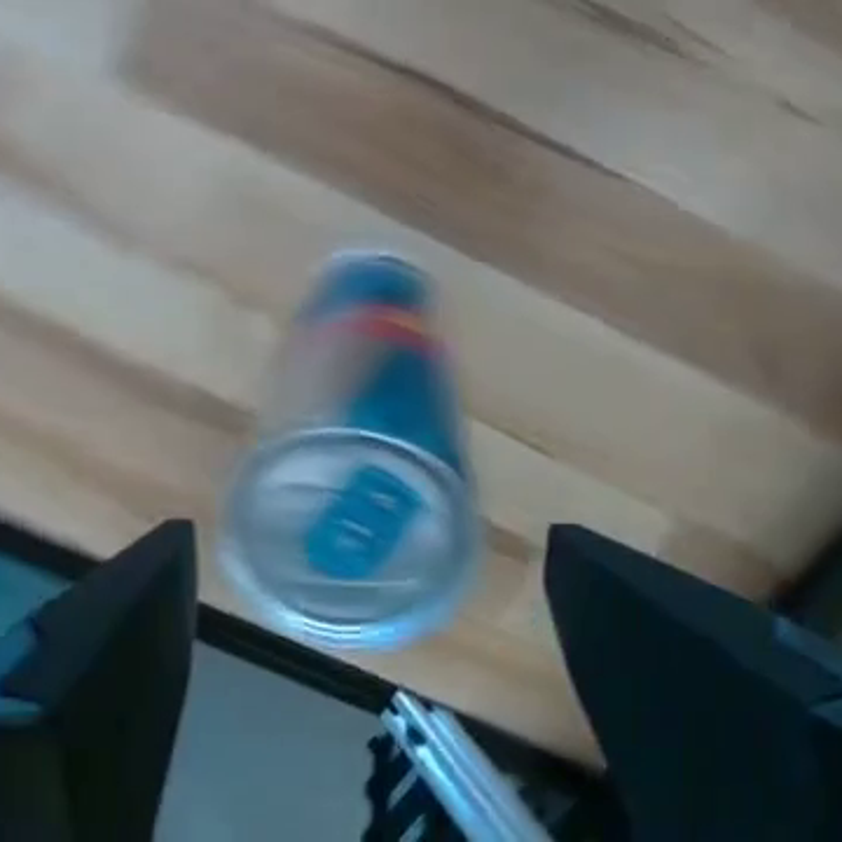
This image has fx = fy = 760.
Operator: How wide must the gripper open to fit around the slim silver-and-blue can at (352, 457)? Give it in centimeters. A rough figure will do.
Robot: 4 cm
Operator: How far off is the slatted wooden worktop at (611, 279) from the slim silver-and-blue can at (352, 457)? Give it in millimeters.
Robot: 151 mm
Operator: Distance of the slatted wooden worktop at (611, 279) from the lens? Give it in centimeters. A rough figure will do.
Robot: 25 cm
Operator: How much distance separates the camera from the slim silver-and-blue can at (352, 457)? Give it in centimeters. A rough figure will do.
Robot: 15 cm
